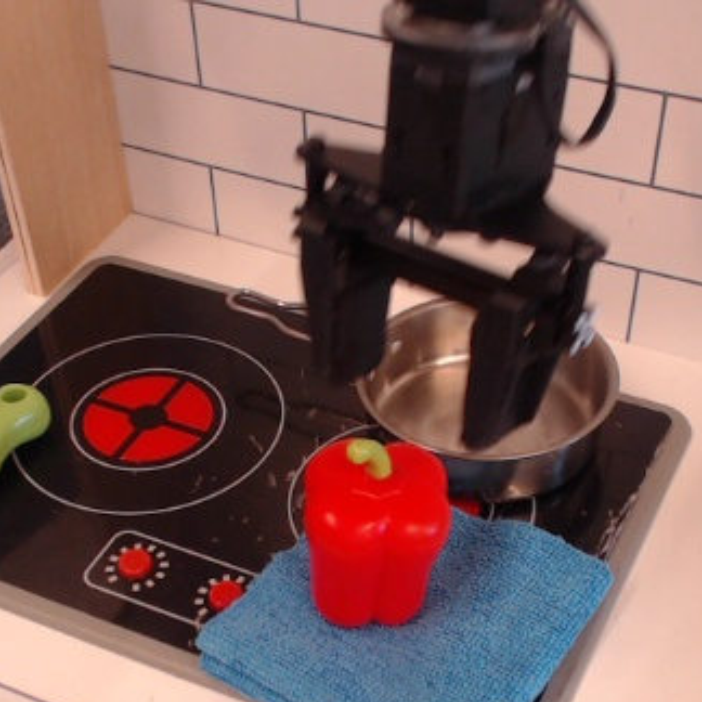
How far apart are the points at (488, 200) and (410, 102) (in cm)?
3.3
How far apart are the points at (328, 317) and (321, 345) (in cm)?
1.1
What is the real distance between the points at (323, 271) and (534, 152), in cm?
6.9
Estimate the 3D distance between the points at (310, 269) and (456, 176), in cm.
6.1
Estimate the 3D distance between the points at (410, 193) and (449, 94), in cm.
3.1
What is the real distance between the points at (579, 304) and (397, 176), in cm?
6.0
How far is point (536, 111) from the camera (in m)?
0.356
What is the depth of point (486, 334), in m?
0.355
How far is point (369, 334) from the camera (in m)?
0.411
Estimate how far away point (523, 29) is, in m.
0.337
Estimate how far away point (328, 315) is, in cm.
39.1
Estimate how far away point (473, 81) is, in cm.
33.0
